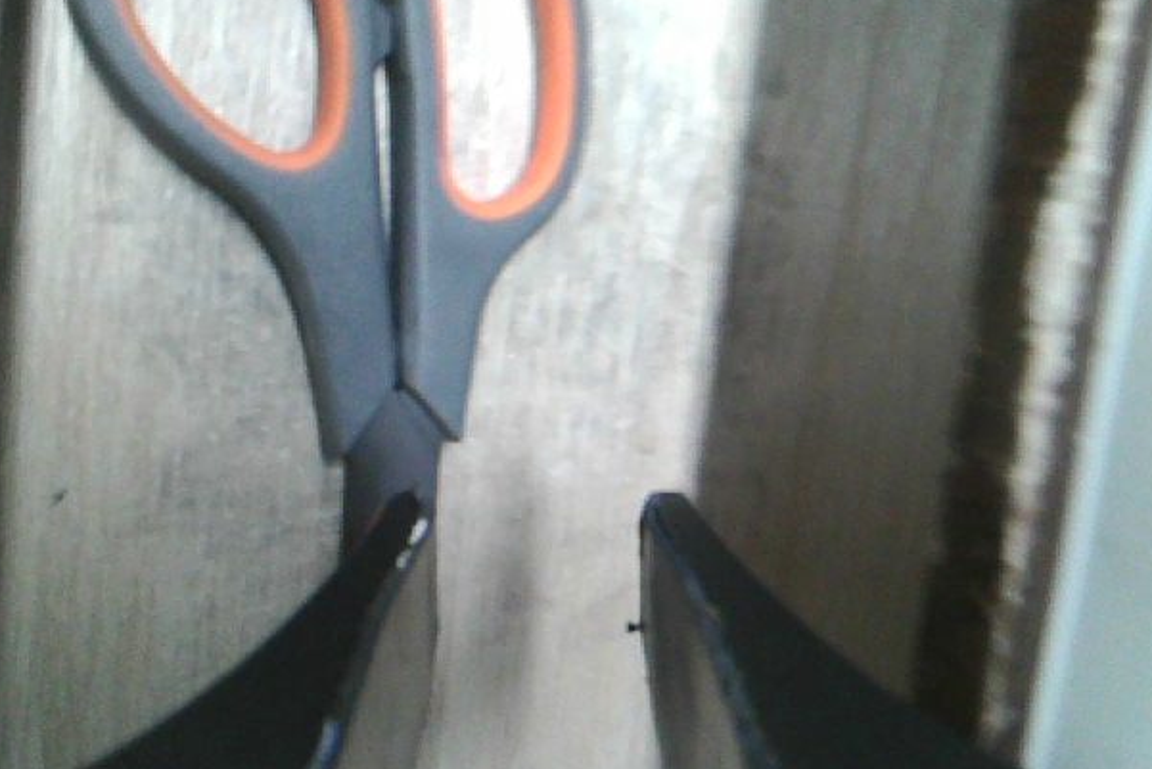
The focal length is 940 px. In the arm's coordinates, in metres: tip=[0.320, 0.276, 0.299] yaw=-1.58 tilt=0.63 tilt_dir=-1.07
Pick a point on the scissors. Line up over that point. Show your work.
Scissors: pixel (388, 303)
Going straight down, the gripper lands at: (404, 481)
Gap right in the image ≈ -0.002 m
Gap up in the image ≈ 0.030 m
Image right, in the arm's axes = (cos(yaw), sin(yaw)) = (cos(-1.58), sin(-1.58)) = (-0.009, -1.000)
Image up, in the arm's axes = (-sin(yaw), cos(yaw)) = (1.000, -0.009)
Move = gap right × image right + gap up × image up = -0.002 × (-0.009, -1.000) + 0.030 × (1.000, -0.009) = (0.030, 0.002) m
Target = tip + move = (0.320, 0.276) + (0.030, 0.002) = (0.350, 0.278) m
Length of the move = √(0.030² + 0.002²) = 0.030 m
Lined up already (within 0.02 m)? 0.030 ≥ 0.02, so no
